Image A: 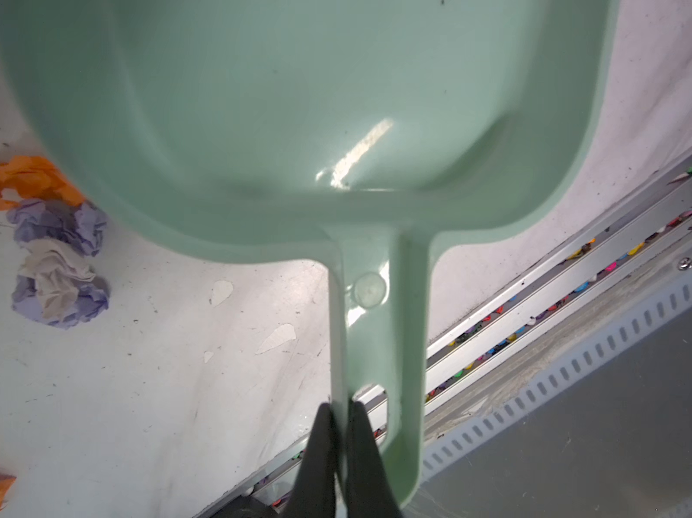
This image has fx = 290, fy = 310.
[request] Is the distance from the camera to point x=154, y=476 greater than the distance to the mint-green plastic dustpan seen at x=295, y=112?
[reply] yes
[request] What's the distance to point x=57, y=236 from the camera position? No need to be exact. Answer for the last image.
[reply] 133mm
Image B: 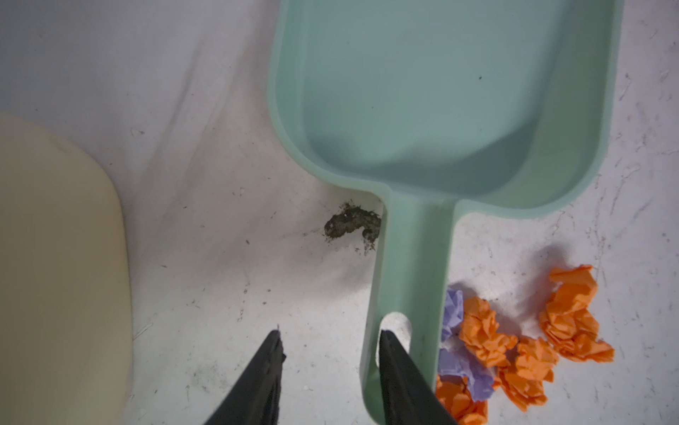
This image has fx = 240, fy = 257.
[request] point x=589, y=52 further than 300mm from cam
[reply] no
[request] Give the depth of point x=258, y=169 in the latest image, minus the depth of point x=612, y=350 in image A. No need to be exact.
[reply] -121mm
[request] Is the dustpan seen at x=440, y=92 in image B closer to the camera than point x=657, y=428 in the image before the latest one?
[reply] yes
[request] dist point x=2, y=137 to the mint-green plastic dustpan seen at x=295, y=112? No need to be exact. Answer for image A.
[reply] 142mm
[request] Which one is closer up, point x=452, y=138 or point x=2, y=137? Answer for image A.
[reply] point x=452, y=138
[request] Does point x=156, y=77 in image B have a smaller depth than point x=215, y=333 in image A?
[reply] yes
